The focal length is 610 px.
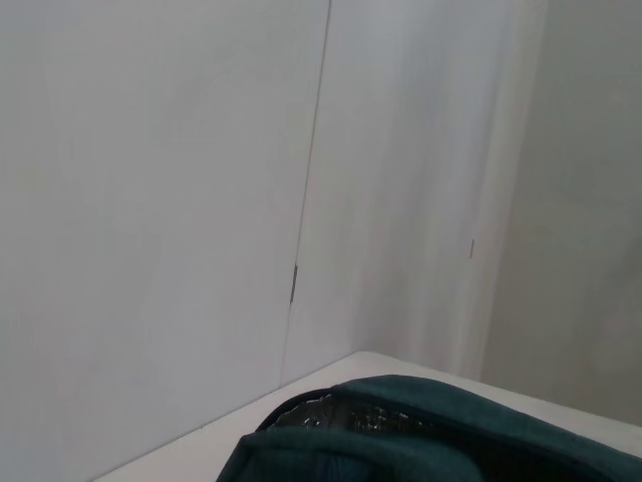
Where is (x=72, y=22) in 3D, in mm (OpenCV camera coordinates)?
(-147, -135, 375)

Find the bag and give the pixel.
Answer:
[421, 442]

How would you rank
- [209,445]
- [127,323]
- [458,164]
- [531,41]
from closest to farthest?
[127,323] → [209,445] → [458,164] → [531,41]

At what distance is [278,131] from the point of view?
588mm

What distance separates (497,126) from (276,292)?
2.743 ft

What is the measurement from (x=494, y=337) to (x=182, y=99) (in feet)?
4.452

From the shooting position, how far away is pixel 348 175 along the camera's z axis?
2.401 feet

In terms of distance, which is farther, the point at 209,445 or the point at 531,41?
the point at 531,41

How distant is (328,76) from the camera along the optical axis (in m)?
0.650

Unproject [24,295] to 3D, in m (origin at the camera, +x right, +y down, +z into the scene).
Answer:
(-0.179, 0.032, 0.381)

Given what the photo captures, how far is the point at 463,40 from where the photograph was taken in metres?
1.002

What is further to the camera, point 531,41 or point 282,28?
point 531,41

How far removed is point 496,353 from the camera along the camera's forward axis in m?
1.639

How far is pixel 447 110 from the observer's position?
1.000m

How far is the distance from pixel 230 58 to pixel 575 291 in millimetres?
1289

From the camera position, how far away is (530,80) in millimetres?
1501

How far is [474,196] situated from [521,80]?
13.92 inches

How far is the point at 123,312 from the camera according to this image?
0.455 meters
